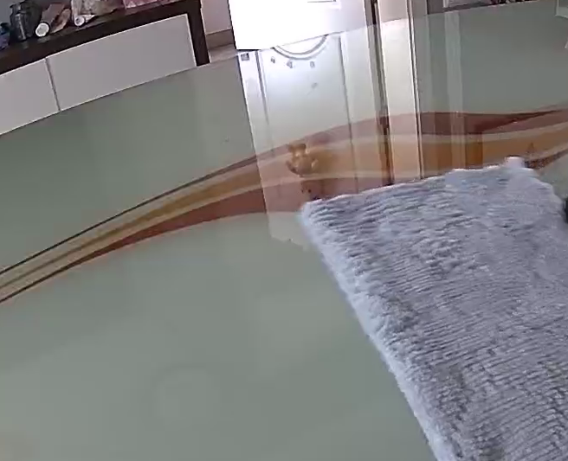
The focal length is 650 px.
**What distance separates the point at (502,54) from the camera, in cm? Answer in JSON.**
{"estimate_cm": 53.8}

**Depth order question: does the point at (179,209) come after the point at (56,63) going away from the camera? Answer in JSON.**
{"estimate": false}

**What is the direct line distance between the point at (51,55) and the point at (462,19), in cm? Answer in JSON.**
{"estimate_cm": 117.1}

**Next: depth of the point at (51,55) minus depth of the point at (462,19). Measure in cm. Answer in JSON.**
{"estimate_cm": 84.4}

